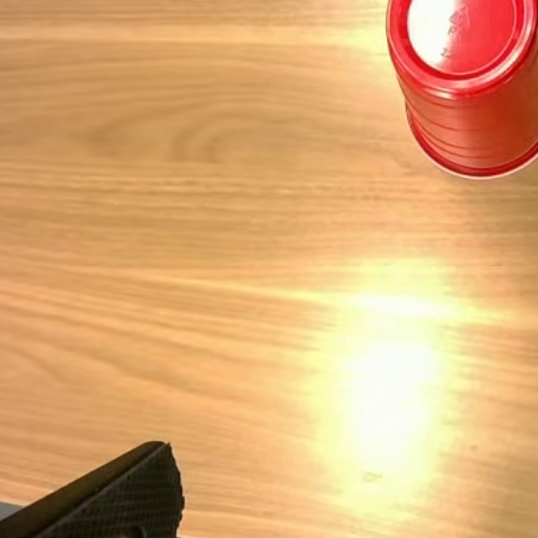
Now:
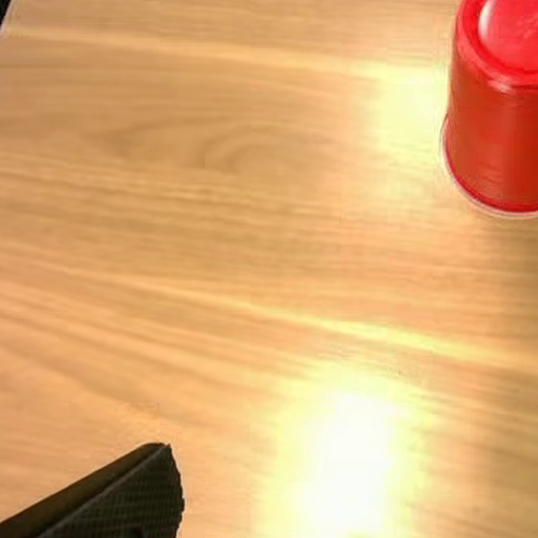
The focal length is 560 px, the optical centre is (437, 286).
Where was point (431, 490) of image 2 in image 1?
[434, 435]
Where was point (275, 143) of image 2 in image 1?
[247, 126]
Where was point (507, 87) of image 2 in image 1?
[449, 94]
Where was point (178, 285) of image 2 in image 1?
[185, 275]
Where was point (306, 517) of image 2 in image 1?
[331, 465]
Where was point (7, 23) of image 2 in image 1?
out of view
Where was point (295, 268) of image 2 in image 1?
[286, 249]
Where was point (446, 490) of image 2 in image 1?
[446, 434]
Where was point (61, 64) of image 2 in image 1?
[28, 65]
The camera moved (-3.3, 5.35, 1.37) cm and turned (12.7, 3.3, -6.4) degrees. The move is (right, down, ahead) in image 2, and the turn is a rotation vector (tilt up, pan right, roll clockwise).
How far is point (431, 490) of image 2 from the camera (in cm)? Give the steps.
In image 1: (434, 435)
Lens distortion: small
Corrected for the turn = (434, 435) rotated by (-12.7, -3.3, 6.4) degrees = (374, 576)
Shift in y = 576 - 490 = 86 px
Pixels from centre = 576 - 286 = 290 px
Depth = (focal length × move down - pixels from centre × move ahead) / shift = (560 × 5.35 - 290 × 1.37) / 86 = (2996 - 397.3) / 86 = 2598.7 / 86 = 30.2 cm
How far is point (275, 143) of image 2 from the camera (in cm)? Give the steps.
In image 1: (247, 126)
Lens distortion: small
Corrected for the turn = (247, 126) rotated by (-12.7, -3.3, 6.4) degrees = (231, 231)
Shift in y = 231 - 143 = 88 px
Pixels from centre = 231 - 286 = -55 px
Depth = (focal length × move down - pixels from centre × move ahead) / shift = (560 × 5.35 - (-55) × 1.37) / 88 = (2996 - (-75.35)) / 88 = 3071.35 / 88 = 34.9 cm
